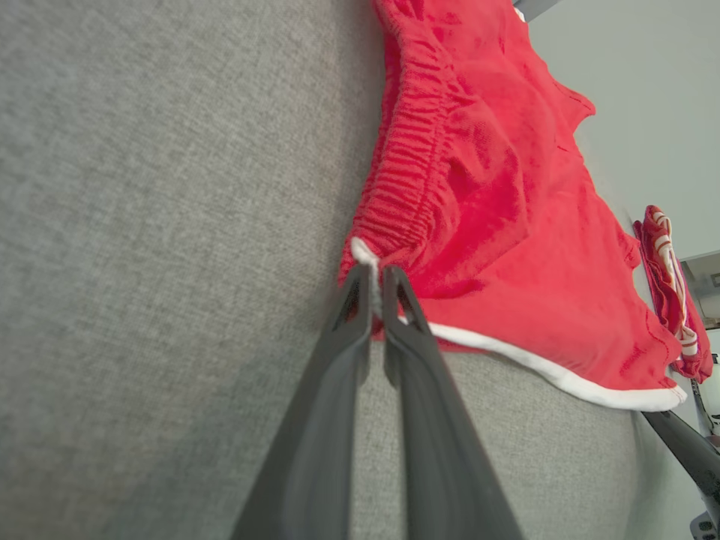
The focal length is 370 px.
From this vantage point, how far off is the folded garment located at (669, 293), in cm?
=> 36.9 cm
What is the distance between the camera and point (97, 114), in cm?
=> 7.3 cm
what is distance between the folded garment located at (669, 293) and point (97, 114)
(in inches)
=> 18.9 in
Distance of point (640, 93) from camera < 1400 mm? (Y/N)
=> Y
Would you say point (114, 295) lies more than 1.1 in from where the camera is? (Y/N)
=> Y
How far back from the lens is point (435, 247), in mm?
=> 126 mm
